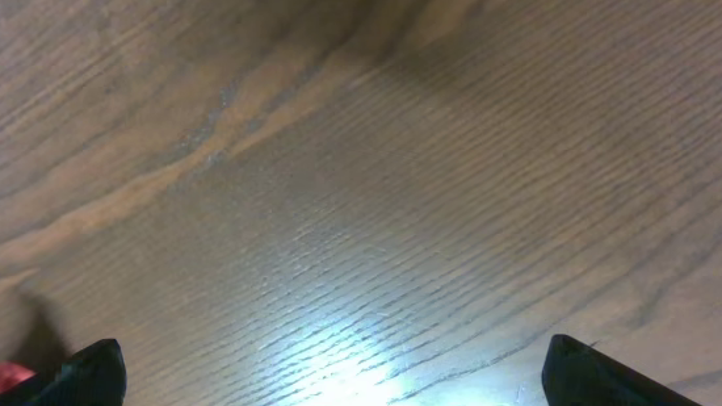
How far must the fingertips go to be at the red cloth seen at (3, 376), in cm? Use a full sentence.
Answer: The red cloth is located 27.2 centimeters from the end effector's fingertips.
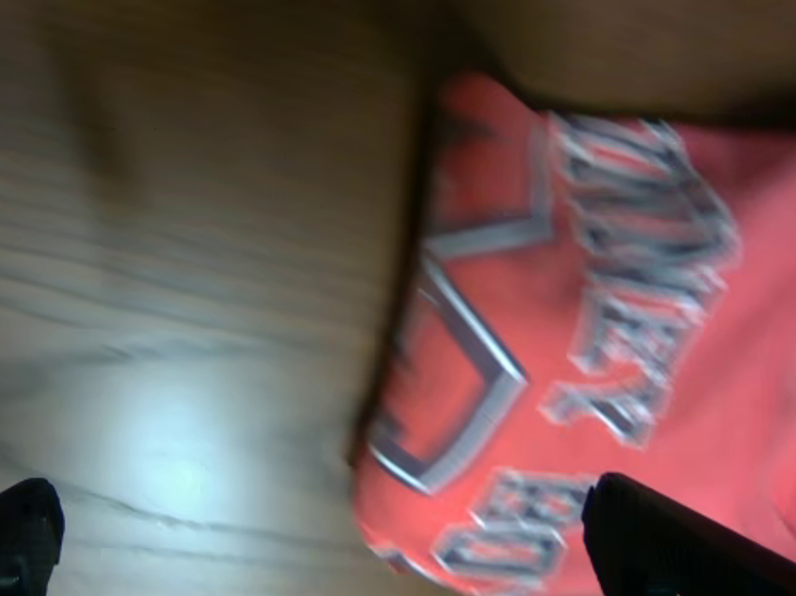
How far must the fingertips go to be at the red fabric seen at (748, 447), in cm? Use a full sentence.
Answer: The red fabric is located 20.6 centimeters from the end effector's fingertips.
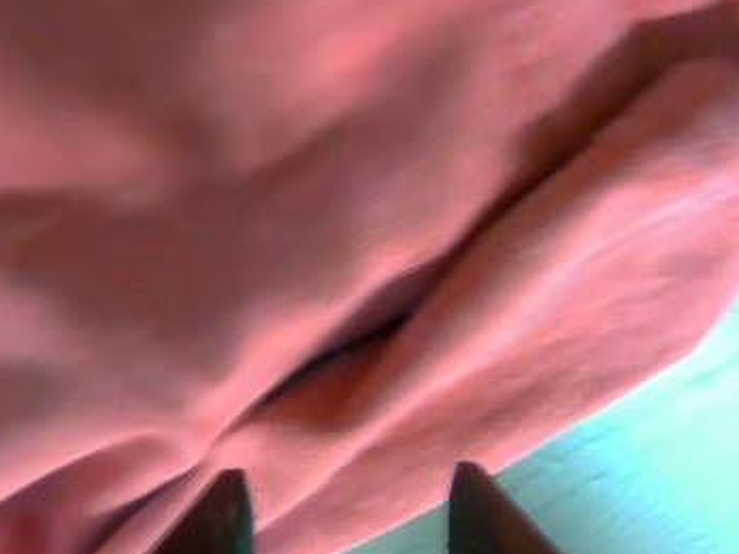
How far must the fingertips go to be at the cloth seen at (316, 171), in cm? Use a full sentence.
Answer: The cloth is located 6.0 centimeters from the end effector's fingertips.
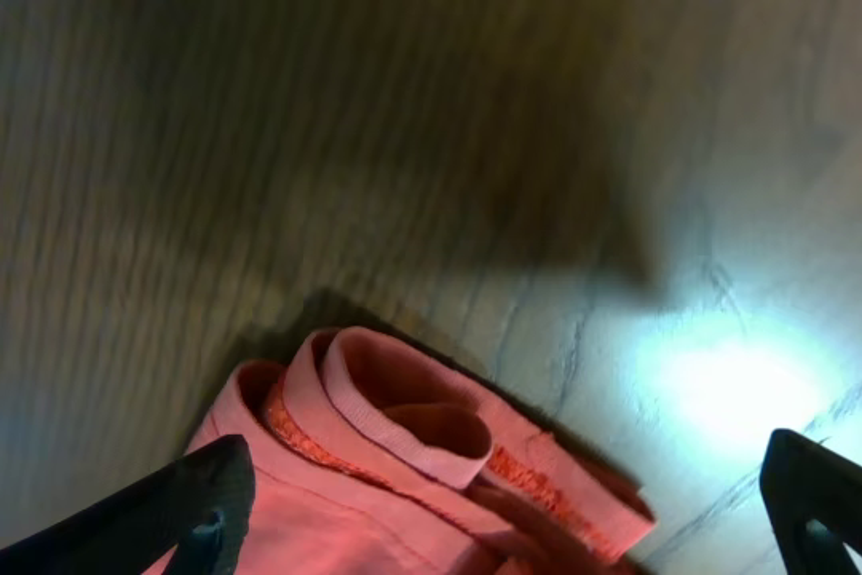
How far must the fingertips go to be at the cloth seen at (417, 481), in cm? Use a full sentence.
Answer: The cloth is located 4.2 centimeters from the end effector's fingertips.
